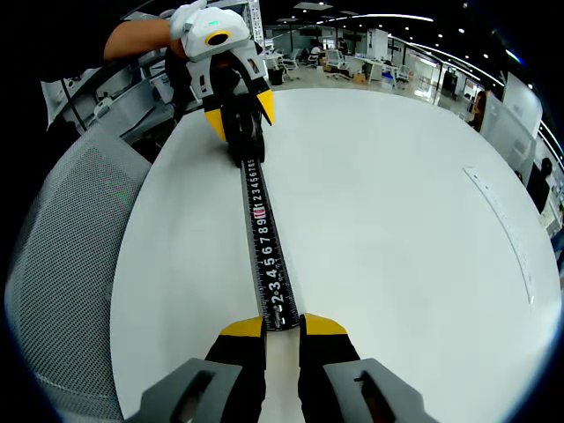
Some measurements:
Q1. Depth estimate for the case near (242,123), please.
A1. 20.5 centimetres

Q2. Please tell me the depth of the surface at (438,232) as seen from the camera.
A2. 14.7 centimetres

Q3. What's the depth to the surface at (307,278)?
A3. 14.0 centimetres

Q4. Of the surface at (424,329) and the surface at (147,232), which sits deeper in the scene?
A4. the surface at (147,232)

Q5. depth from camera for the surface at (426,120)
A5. 30.1 centimetres

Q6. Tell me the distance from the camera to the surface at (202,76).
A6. 17.2 centimetres

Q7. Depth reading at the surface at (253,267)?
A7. 14.5 centimetres

